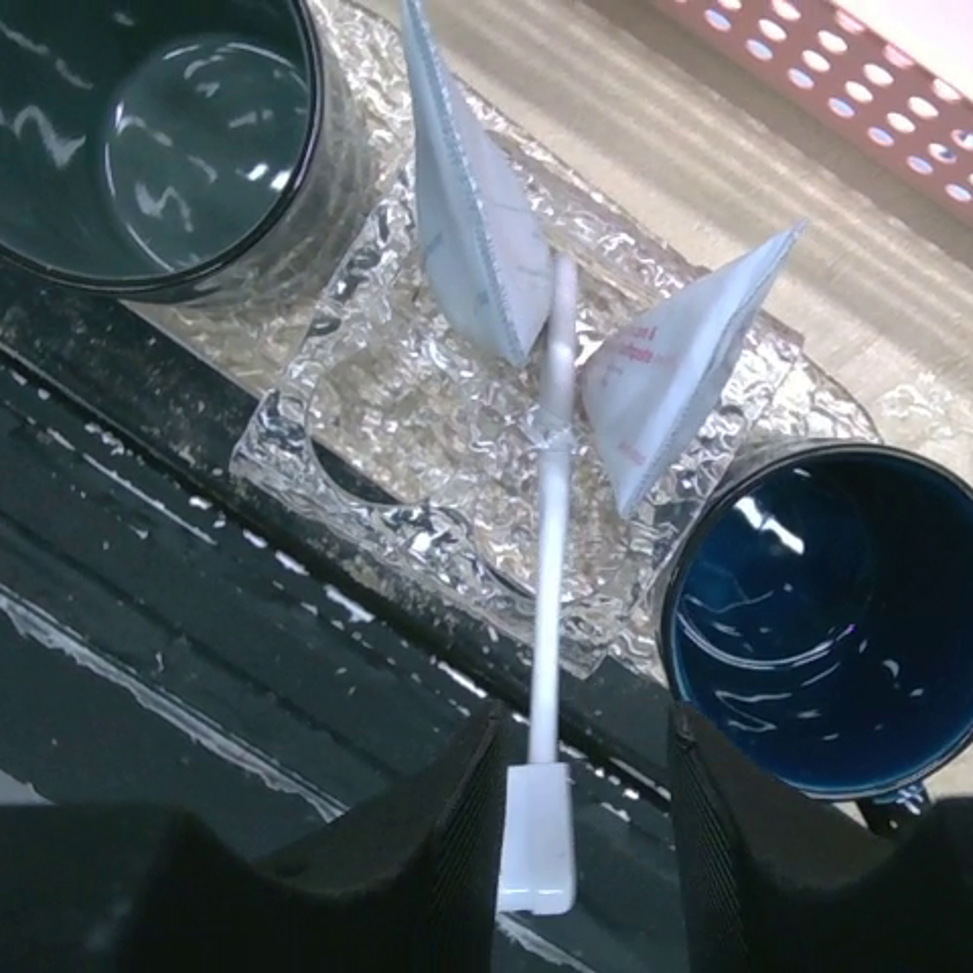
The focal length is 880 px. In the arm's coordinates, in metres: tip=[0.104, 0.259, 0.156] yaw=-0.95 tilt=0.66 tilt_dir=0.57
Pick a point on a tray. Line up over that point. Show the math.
Tray: at (398, 436)
Going straight down, the gripper lands at: (579, 627)
Gap right in the image ≈ -0.042 m
Gap up in the image ≈ 0.046 m
Image right, in the arm's axes = (cos(yaw), sin(yaw)) = (cos(-0.95), sin(-0.95)) = (0.582, -0.813)
Image up, in the arm's axes = (-sin(yaw), cos(yaw)) = (0.813, 0.582)
Move = gap right × image right + gap up × image up = -0.042 × (0.582, -0.813) + 0.046 × (0.813, 0.582) = (0.013, 0.061) m
Target = tip + move = (0.104, 0.259) + (0.013, 0.061) = (0.117, 0.320) m
Distance to move = √(0.013² + 0.061²) = 0.062 m
Lined up before moving (within 0.02 m)? 0.062 ≥ 0.02, so no
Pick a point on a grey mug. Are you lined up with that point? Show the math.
Grey mug: at (104, 122)
Going straight down, the gripper lands at: (579, 627)
Gap right in the image ≈ -0.134 m
Gap up in the image ≈ 0.136 m
Image right, in the arm's axes = (cos(yaw), sin(yaw)) = (cos(-0.95), sin(-0.95)) = (0.582, -0.813)
Image up, in the arm's axes = (-sin(yaw), cos(yaw)) = (0.813, 0.582)
Move = gap right × image right + gap up × image up = -0.134 × (0.582, -0.813) + 0.136 × (0.813, 0.582) = (0.033, 0.188) m
Target = tip + move = (0.104, 0.259) + (0.033, 0.188) = (0.137, 0.447) m
Distance to move = √(0.033² + 0.188²) = 0.191 m
Lined up (within 0.02 m)? 0.191 ≥ 0.02, so no
